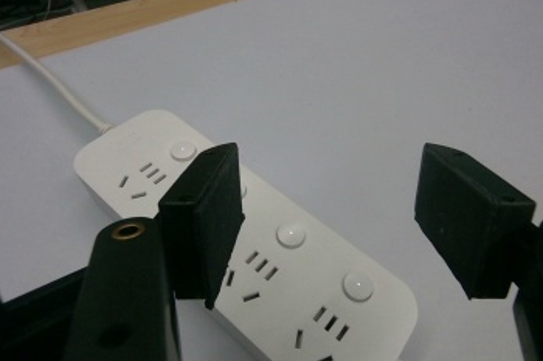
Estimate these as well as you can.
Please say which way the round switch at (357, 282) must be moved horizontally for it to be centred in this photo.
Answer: Left.
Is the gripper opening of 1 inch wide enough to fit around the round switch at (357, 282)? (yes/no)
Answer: Yes.
